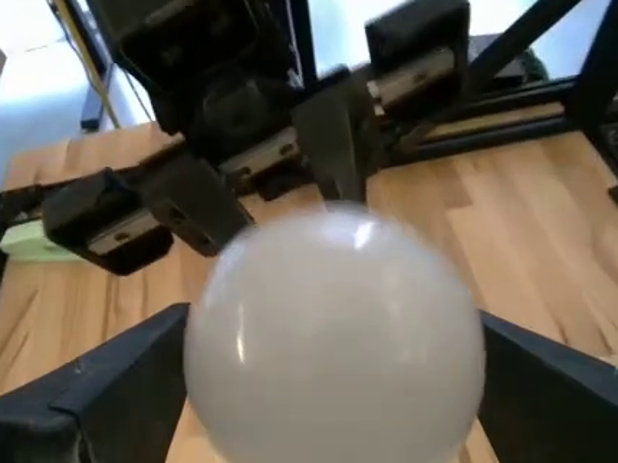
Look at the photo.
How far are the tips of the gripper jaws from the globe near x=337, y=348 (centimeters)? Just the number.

3.3

